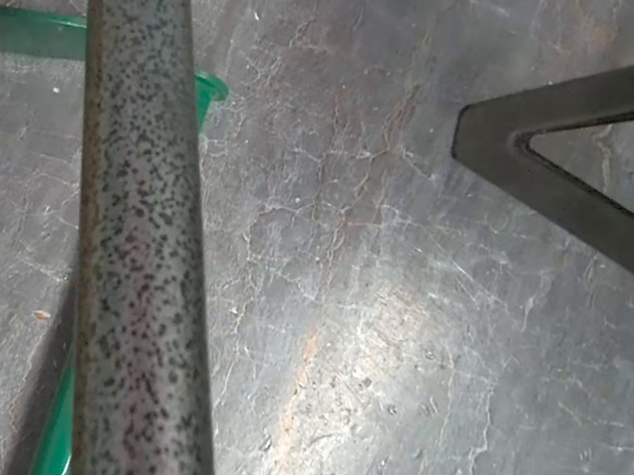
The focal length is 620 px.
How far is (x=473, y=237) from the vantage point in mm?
301

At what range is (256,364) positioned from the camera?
0.265 m

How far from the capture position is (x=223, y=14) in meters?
0.262

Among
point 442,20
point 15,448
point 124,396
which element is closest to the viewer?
point 124,396

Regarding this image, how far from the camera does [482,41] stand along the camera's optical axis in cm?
30.5

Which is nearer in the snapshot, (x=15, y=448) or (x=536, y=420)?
(x=15, y=448)

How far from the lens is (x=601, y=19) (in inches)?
12.85

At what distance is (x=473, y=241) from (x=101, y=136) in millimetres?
227

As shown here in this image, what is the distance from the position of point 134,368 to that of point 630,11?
31.9 centimetres

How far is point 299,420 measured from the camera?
272 millimetres

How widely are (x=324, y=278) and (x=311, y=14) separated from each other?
10.9cm

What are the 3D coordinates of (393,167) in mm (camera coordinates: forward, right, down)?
(289, 30, -29)

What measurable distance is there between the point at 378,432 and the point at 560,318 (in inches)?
3.75

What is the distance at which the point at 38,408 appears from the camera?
9.15 inches

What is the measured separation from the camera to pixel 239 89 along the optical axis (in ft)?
0.867

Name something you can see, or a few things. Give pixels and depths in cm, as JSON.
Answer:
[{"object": "small hoe", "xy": [138, 140], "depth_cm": 9.8}]

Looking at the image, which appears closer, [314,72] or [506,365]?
[314,72]

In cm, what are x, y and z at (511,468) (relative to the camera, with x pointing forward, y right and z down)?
(30.6, 7.8, 9.2)
